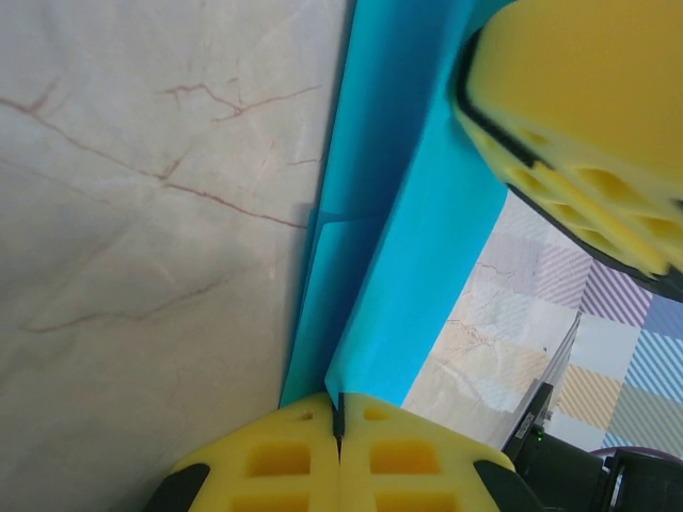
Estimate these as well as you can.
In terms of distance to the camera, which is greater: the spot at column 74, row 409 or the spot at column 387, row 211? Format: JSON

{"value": "spot at column 387, row 211"}

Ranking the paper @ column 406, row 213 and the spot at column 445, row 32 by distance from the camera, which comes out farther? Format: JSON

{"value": "paper @ column 406, row 213"}

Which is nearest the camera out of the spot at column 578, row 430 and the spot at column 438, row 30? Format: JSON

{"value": "spot at column 438, row 30"}

